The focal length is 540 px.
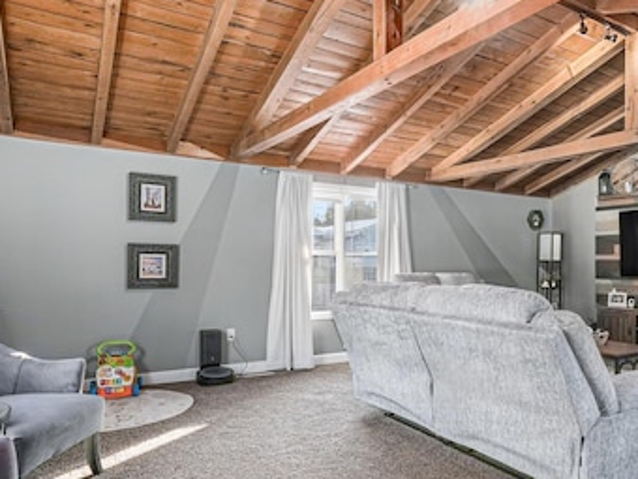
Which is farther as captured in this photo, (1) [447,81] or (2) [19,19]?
(1) [447,81]

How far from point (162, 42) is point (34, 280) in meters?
2.36

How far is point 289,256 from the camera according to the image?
6.15 metres

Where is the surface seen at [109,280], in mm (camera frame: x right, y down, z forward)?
(-1863, 401, 5499)

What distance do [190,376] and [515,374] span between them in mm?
3961

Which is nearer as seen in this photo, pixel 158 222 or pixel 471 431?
pixel 471 431

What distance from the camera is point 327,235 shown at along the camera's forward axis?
6.68 meters

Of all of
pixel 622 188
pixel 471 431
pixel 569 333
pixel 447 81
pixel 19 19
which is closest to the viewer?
pixel 569 333

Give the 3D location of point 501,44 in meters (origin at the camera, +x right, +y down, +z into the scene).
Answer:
(1.67, -1.77, 4.79)

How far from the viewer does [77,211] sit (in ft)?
17.8

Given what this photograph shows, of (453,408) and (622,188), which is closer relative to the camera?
(453,408)

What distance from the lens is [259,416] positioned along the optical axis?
432 centimetres

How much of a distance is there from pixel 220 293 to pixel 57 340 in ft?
4.75

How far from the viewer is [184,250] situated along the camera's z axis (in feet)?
19.0

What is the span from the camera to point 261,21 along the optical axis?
172 inches

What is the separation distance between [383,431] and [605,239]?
513 cm

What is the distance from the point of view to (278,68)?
4771 millimetres

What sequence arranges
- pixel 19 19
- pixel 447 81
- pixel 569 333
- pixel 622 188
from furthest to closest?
pixel 622 188
pixel 447 81
pixel 19 19
pixel 569 333

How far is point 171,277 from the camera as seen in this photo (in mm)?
5699

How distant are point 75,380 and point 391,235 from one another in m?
4.17

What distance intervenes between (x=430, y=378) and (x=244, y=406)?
6.33 ft

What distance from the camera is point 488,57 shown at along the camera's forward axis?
500cm

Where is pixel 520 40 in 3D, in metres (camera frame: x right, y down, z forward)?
(1.84, -1.81, 4.76)
